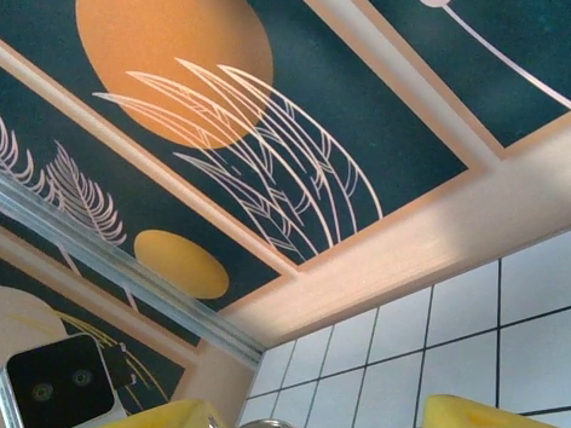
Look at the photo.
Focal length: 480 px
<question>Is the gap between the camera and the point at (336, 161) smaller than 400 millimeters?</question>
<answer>nope</answer>
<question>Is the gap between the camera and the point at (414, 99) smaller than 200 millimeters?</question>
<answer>nope</answer>
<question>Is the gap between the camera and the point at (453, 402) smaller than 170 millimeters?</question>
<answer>yep</answer>
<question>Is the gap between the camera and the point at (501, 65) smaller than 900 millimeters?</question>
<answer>yep</answer>
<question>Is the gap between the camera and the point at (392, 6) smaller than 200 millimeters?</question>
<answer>nope</answer>
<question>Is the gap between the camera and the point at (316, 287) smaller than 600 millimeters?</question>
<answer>nope</answer>
